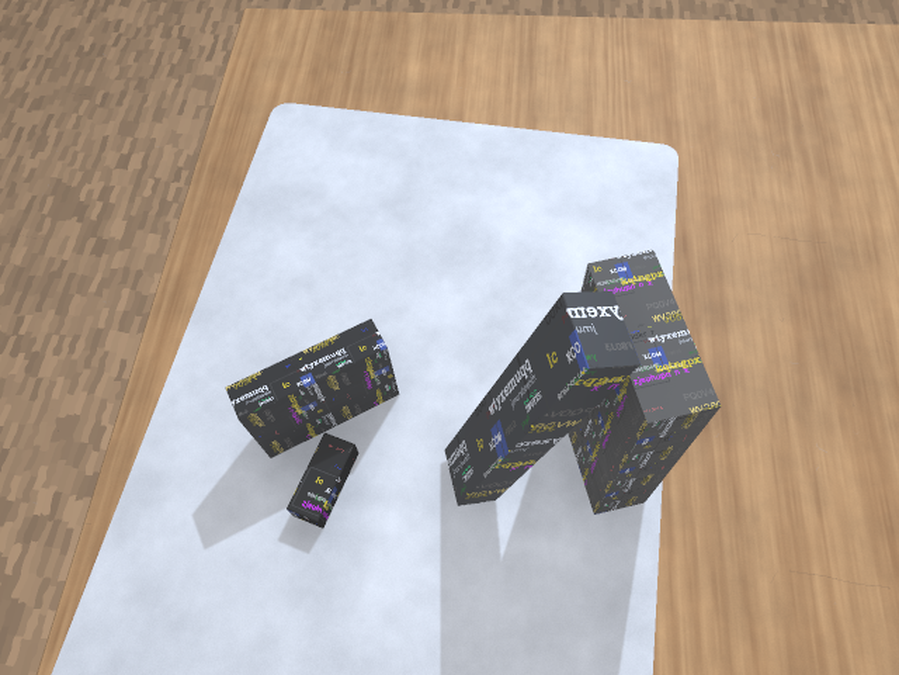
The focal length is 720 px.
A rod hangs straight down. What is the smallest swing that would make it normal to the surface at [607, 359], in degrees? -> Approx. 20°
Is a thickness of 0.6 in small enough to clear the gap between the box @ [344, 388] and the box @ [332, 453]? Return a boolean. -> False
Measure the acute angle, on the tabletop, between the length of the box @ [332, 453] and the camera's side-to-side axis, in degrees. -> Approx. 68°
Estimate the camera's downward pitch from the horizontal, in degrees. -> Approx. 63°
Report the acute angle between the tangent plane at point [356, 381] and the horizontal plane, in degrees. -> Approx. 90°
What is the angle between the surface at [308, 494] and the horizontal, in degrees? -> Approx. 0°
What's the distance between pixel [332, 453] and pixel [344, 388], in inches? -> Approx. 1.9 in
